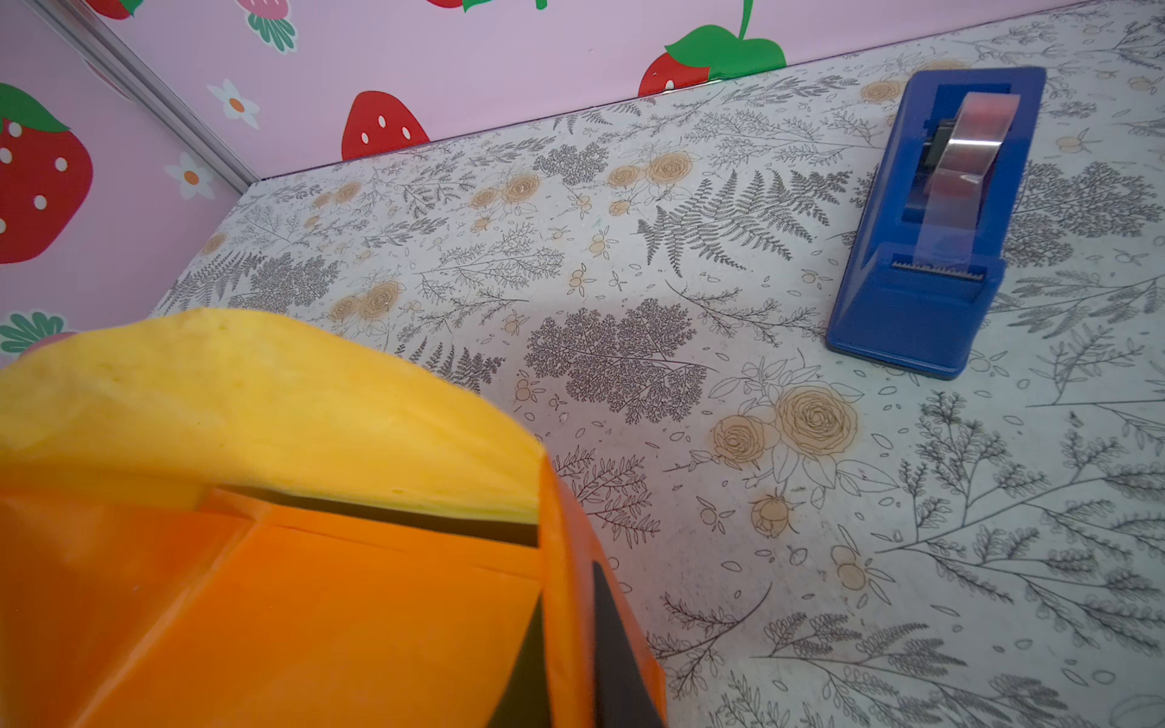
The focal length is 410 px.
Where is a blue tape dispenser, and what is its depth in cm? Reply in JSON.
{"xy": [927, 240], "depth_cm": 18.3}
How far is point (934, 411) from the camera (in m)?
0.209
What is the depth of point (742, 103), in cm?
38.0
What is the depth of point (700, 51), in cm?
42.3
